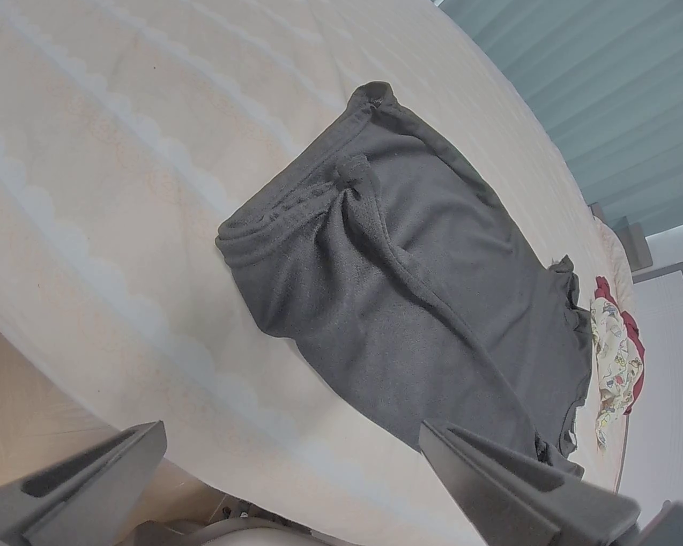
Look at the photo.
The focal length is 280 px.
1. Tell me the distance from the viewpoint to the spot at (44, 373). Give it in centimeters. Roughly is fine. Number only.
8
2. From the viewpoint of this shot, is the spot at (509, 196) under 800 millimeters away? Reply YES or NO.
YES
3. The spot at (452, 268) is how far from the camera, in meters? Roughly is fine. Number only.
0.25
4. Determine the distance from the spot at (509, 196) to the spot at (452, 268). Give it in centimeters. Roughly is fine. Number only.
26
